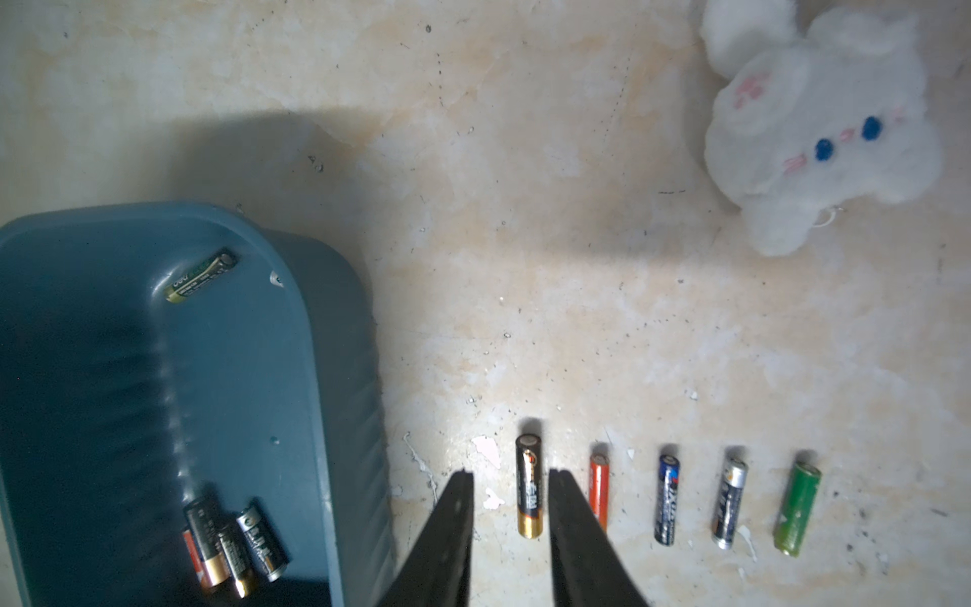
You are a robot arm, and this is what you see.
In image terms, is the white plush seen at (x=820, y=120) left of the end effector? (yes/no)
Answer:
no
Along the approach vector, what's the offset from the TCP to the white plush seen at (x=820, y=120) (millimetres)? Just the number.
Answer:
74
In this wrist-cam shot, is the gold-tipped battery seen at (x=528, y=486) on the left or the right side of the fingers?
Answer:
right
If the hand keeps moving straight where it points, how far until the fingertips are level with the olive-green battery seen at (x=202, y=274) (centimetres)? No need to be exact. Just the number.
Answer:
11
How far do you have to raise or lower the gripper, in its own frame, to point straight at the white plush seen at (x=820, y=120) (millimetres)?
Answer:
up 87
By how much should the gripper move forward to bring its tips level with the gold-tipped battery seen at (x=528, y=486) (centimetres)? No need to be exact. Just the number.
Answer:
6
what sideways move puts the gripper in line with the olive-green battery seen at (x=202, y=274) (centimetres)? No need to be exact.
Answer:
left 17
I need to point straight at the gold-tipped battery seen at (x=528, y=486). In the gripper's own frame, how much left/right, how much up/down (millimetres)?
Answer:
right 13, then down 73
